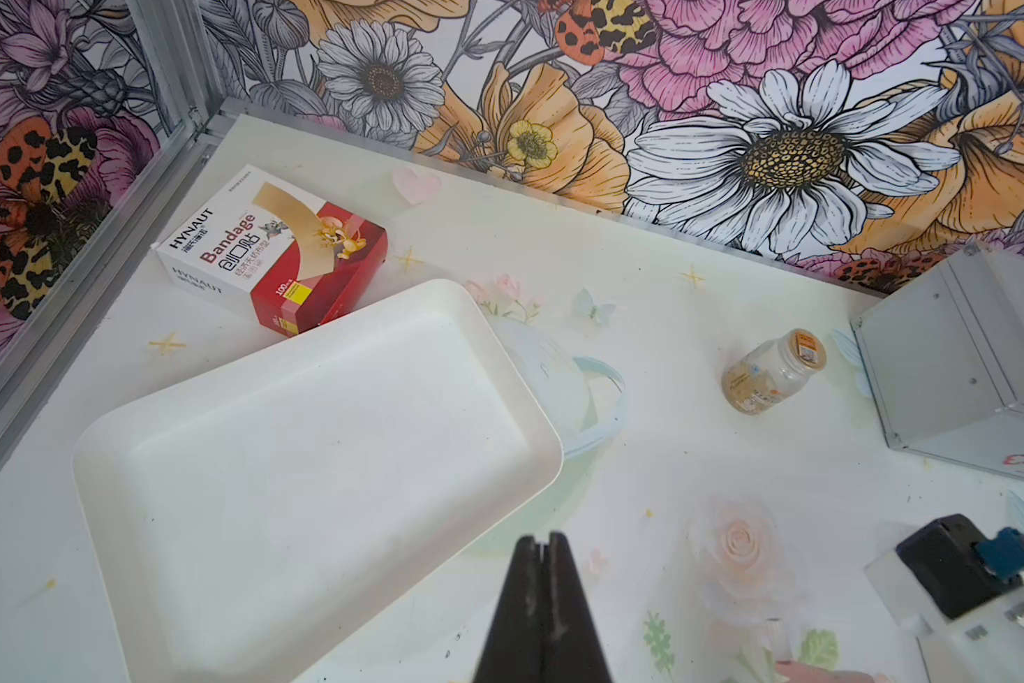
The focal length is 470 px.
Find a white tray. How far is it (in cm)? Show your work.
Location: (296, 472)
Edge pixels: (257, 352), (367, 621)
Size in the image = sqrt((367 - 257)^2 + (621 - 352)^2) = 291 px
Actual size: about 18.9 cm
Depth = focal length * actual size / size in the image = 470 * 18.9 / 291 = 30.5 cm
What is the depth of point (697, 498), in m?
0.42
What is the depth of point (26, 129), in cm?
34.6
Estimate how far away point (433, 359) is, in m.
0.41
